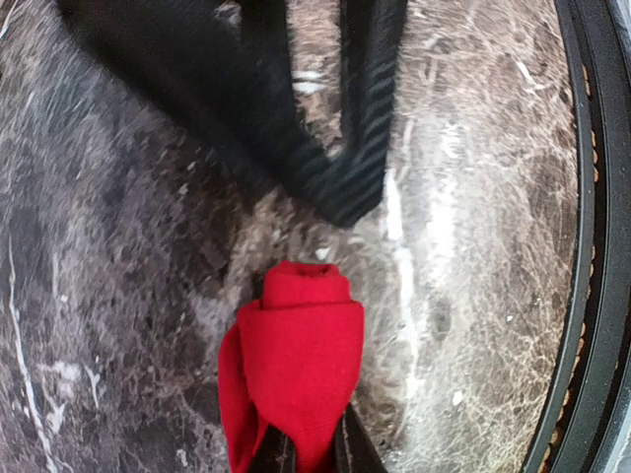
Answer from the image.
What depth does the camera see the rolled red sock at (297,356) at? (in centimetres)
7.5 cm.
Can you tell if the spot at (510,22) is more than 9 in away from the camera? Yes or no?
No.
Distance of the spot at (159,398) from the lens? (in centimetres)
10.8 cm.
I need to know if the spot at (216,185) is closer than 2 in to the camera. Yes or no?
No.
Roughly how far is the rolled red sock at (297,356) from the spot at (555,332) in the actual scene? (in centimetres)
10.2 cm.
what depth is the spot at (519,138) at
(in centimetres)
10.9 cm.
